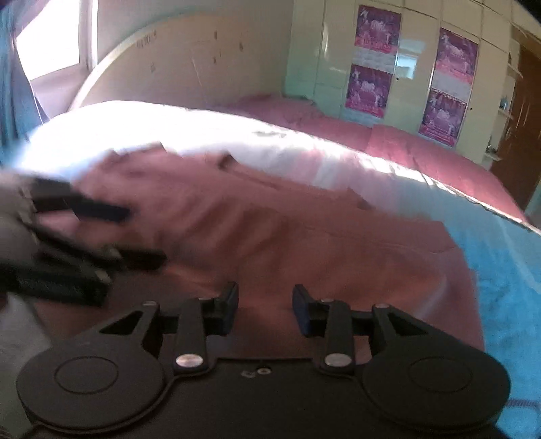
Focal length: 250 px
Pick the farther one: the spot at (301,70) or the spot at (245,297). The spot at (301,70)
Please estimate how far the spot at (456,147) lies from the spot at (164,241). 2.73 m
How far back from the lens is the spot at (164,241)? 0.21 m
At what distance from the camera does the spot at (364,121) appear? 2.19 m
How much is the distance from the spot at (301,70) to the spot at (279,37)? 0.44 m
